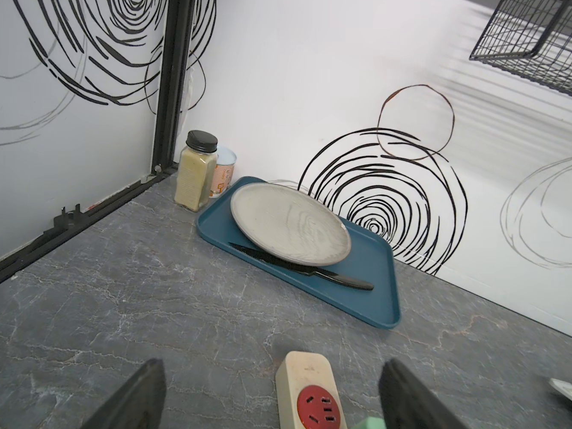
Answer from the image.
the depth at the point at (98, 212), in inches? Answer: The scene depth at the point at (98, 212) is 15.1 in.
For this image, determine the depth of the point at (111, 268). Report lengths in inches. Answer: The distance between the lens and the point at (111, 268) is 12.0 in.
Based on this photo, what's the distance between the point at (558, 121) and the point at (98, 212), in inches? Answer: Measured point to point, the point at (558, 121) and the point at (98, 212) are 27.0 in apart.
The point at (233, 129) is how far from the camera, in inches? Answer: The range from the camera to the point at (233, 129) is 21.6 in.
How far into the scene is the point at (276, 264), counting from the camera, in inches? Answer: The camera sees the point at (276, 264) at a depth of 15.5 in.
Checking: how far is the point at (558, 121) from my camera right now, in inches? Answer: The point at (558, 121) is at a depth of 17.6 in.
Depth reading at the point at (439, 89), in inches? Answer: The estimated depth of the point at (439, 89) from the camera is 18.1 in.
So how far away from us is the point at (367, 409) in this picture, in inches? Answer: The photo places the point at (367, 409) at a depth of 11.2 in.
